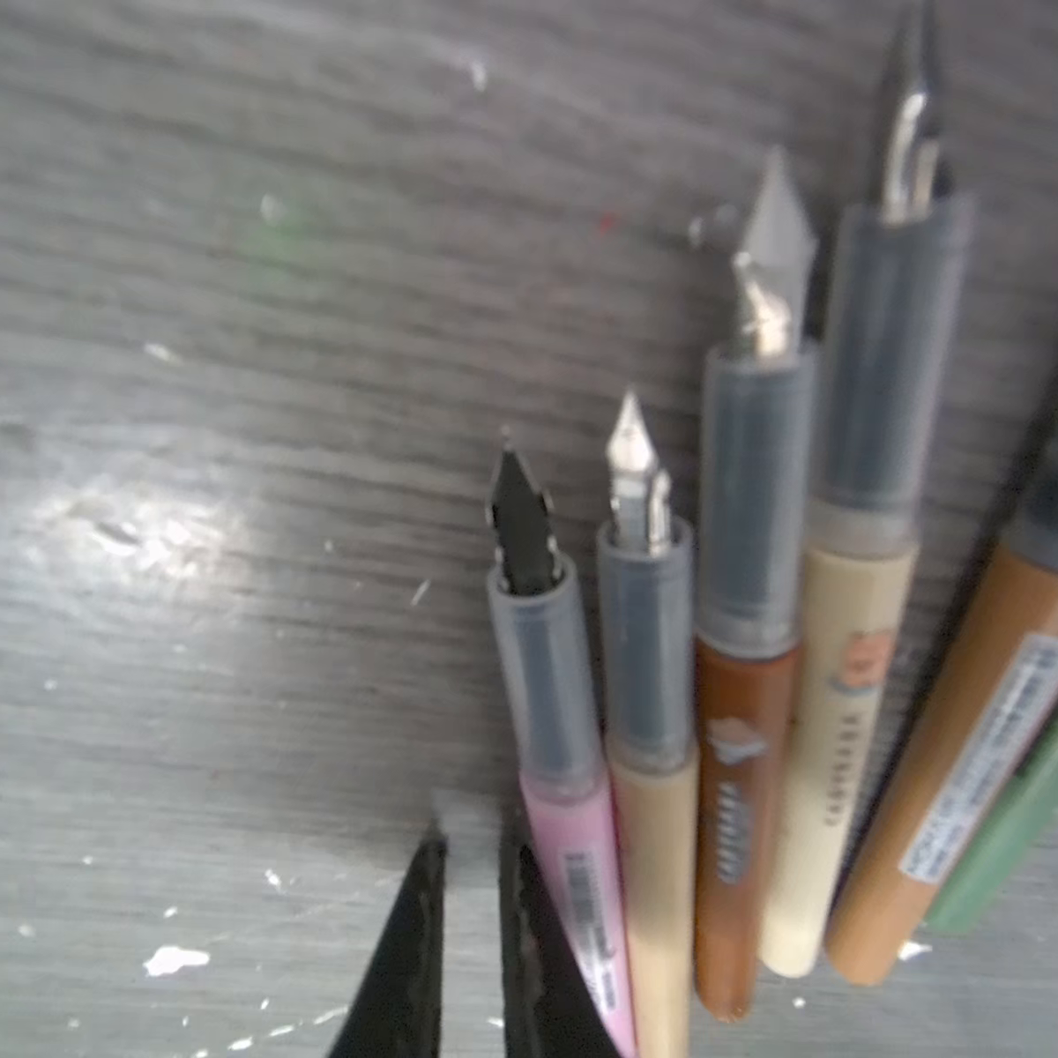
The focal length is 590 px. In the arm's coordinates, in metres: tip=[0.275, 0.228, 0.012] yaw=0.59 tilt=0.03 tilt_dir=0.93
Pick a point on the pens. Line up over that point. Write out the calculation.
Pens: at (750, 659)
Going straight down, the gripper lands at: (473, 860)
Gap right in the picture ≈ 0.031 m
Gap up in the picture ≈ 0.046 m
Picture right, in the arm's axes = (cos(yaw), sin(yaw)) = (cos(0.59), sin(0.59)) = (0.831, 0.556)
Picture up, in the arm's axes = (-sin(yaw), cos(yaw)) = (-0.556, 0.831)
Move = gap right × picture right + gap up × picture up = 0.031 × (0.831, 0.556) + 0.046 × (-0.556, 0.831) = (0.000, 0.055) m
New position = tip + move = (0.275, 0.228) + (0.000, 0.055) = (0.275, 0.283) m
Length of the move = √(0.000² + 0.055²) = 0.055 m
Lined up before moving (within 0.02 m)? 0.055 ≥ 0.02, so no
